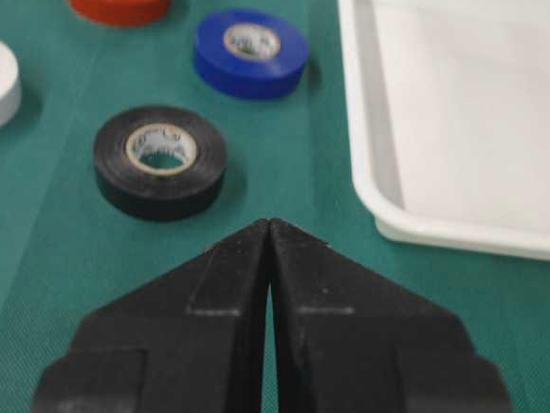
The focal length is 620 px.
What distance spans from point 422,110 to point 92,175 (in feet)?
0.703

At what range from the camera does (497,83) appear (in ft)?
1.449

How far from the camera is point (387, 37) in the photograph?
460mm

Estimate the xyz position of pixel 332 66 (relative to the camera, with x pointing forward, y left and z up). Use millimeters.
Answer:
(425, -39, 95)

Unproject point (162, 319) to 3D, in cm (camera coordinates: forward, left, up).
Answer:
(8.1, 1.5, -1.5)

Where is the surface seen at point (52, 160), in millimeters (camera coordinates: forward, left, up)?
(328, 119, 24)

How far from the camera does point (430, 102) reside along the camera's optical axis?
0.413 metres

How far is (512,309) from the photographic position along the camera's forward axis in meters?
0.308

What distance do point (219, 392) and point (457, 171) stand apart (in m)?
0.327

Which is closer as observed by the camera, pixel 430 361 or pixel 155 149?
pixel 430 361

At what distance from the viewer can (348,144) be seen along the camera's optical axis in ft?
1.224

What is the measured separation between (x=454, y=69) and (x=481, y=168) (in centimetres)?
10.1

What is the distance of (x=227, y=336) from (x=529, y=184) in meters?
0.337

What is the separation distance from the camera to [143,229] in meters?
0.306

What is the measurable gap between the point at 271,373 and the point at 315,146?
0.157 metres

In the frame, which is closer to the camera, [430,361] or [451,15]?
[430,361]

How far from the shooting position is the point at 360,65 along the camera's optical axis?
36.8 centimetres

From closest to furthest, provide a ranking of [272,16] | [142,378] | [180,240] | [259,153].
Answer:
[142,378] < [180,240] < [259,153] < [272,16]

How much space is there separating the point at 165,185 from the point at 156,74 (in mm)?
116

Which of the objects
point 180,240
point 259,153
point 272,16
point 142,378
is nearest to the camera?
point 142,378

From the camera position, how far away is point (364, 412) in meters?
0.067

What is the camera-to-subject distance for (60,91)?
0.366 metres
